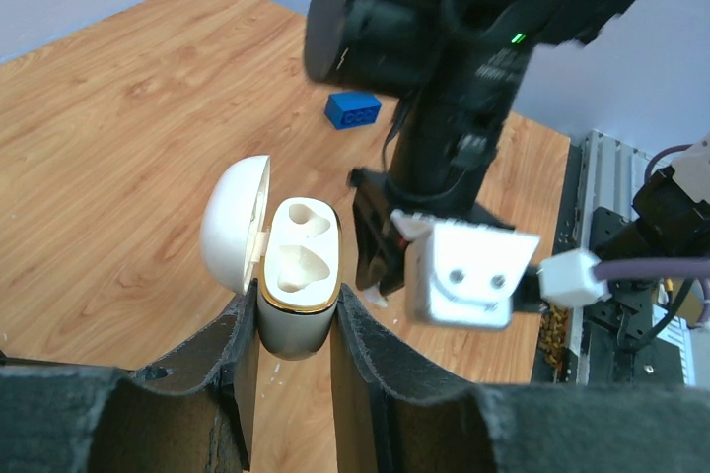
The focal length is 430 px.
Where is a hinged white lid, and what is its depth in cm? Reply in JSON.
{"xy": [234, 238], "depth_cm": 10.5}
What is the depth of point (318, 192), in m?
0.500
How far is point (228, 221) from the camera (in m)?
0.106
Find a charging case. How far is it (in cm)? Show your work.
Pixel: (289, 251)
Opposite edges: (221, 175), (331, 320)
Apparent size = sqrt((331 - 221)**2 + (320 - 175)**2) = 182 px
Real size ~ 4.9 cm
Distance from the camera = focal length * real size / apparent size = 430 * 4.9 / 182 = 11.6 cm
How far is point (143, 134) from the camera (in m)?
0.503
